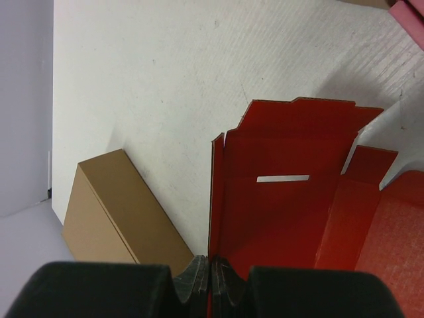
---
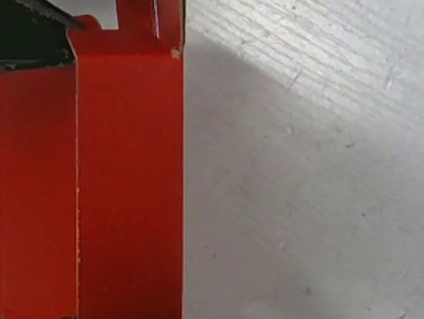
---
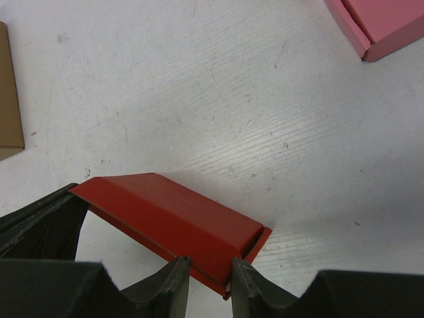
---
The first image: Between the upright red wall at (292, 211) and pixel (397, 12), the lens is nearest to pixel (397, 12).
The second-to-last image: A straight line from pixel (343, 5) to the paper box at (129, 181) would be 6in long.
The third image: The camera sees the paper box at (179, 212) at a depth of 7in.
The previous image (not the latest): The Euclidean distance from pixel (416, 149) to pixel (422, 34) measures 2in.
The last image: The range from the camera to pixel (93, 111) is 11in.
